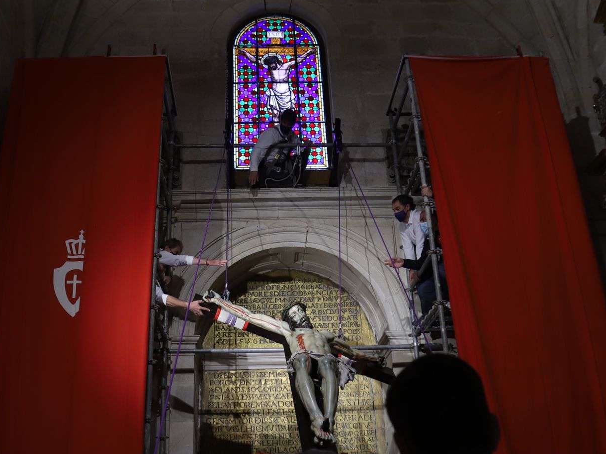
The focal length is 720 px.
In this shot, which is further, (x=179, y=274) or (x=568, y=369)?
(x=179, y=274)

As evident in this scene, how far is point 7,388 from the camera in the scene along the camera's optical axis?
18.5 ft

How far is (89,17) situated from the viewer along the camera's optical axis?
355 inches

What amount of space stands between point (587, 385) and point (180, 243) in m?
3.94

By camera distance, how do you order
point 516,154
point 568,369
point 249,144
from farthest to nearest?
point 249,144, point 516,154, point 568,369

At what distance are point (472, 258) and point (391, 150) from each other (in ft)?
7.47

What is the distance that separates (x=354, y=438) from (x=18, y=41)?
18.8 ft

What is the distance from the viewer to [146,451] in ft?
19.2

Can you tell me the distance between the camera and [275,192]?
8.13m

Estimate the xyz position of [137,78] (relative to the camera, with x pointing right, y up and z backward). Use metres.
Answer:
(-1.68, 1.50, -7.29)

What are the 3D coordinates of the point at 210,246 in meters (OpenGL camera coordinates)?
(-1.02, -0.21, -7.85)

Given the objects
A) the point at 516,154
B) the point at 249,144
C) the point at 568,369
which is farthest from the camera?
the point at 249,144

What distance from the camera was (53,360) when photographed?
19.0ft

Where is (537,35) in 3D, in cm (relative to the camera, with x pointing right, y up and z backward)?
(289, 237, -924)

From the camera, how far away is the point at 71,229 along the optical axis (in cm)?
643

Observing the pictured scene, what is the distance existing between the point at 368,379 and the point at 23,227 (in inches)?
155

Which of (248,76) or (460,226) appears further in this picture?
(248,76)

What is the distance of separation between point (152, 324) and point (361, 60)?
458cm

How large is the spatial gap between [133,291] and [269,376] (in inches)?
89.6

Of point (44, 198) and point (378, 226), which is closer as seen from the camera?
point (44, 198)

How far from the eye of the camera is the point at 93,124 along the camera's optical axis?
7.00 meters

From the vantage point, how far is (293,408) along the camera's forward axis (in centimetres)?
767

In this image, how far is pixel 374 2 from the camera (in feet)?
31.9
